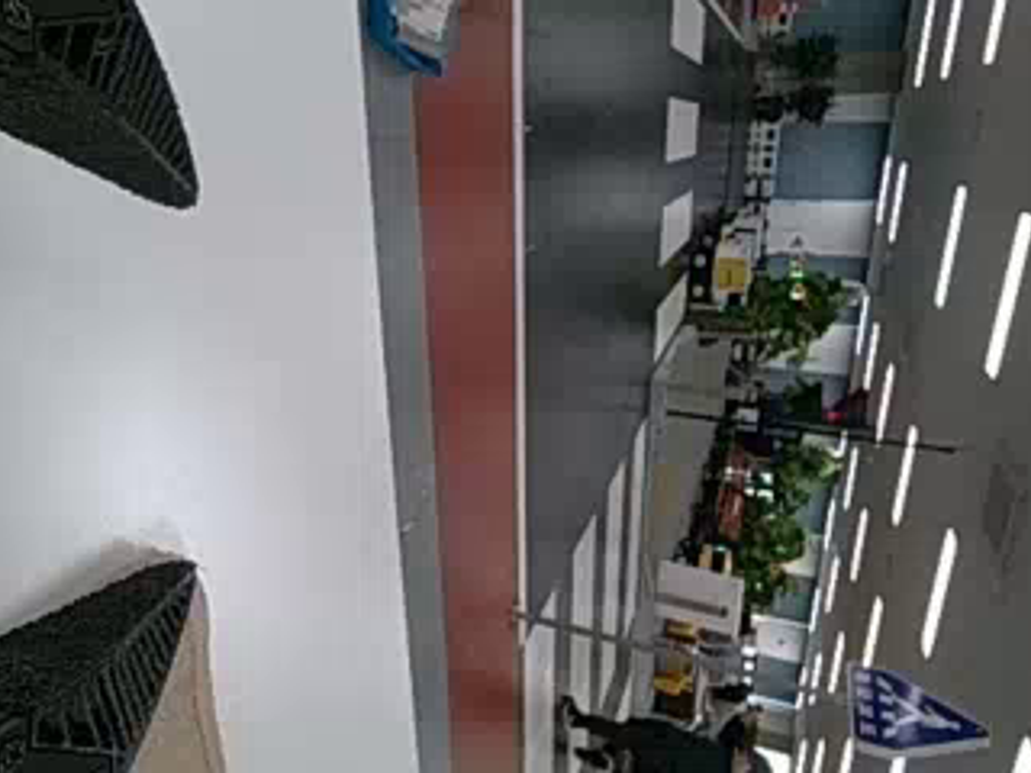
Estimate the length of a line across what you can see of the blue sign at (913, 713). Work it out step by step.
Physical size ≈ 43.1 cm
Edge pixels: (852, 713), (961, 713)
Size in the image = 961 - 852 = 109 px
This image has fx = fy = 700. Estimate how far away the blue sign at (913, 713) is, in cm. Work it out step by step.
Depth = focal length * physical size / size in the image = 700 * 43.1 / 109 = 276.8 cm
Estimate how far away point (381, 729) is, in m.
0.606
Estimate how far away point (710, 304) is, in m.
8.715
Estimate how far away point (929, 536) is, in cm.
677.1
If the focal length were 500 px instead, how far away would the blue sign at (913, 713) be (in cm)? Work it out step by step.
Depth = focal length * physical size / size in the image = 500 * 43.1 / 109 = 197.7 cm
